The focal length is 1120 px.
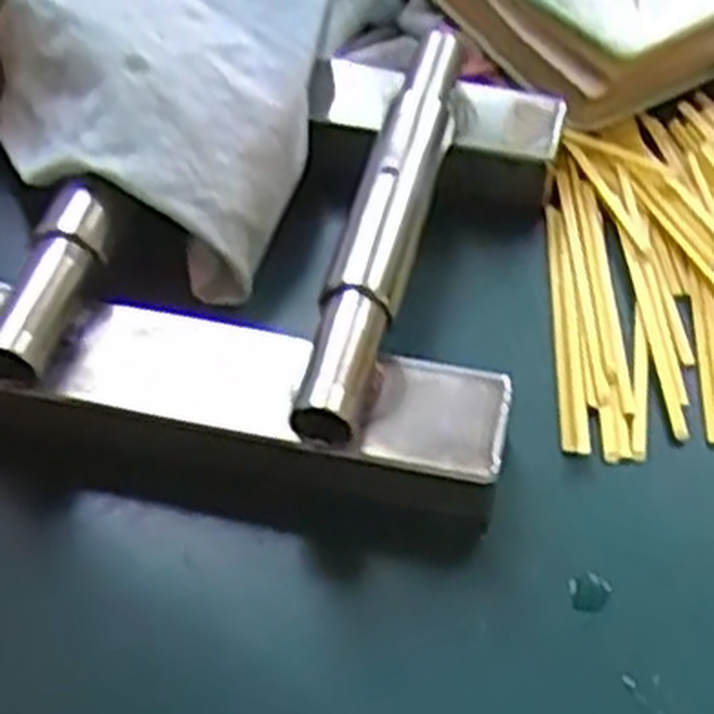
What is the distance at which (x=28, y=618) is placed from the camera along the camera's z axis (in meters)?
0.318

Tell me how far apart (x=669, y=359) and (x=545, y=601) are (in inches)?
3.94

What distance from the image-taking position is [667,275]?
1.290 ft

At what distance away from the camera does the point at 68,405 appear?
0.331m

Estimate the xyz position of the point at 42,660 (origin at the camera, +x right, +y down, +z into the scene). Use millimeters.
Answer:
(-85, 82, 310)

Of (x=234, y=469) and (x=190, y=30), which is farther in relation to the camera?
(x=190, y=30)

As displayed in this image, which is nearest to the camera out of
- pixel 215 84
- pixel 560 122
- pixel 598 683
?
pixel 598 683

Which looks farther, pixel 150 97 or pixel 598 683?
pixel 150 97

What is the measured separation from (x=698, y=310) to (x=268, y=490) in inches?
6.47

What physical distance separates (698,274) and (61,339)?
0.218m

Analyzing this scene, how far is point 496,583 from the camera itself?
322 millimetres

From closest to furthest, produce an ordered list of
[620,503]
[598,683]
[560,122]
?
[598,683] < [620,503] < [560,122]

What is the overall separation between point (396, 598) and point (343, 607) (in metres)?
0.015

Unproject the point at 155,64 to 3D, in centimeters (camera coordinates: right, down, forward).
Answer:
(-6.6, -9.6, 37.0)

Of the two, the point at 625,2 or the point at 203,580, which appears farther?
the point at 625,2

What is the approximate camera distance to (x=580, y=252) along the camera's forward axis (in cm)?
40.3

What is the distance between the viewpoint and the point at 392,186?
365 millimetres

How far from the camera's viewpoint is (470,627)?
1.032ft

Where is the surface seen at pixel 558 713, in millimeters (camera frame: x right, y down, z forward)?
(54, 96, 299)

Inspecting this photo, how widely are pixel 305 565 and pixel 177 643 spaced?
42 millimetres

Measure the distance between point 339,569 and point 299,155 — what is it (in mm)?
146

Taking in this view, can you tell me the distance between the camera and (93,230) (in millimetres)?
356

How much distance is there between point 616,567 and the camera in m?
0.325
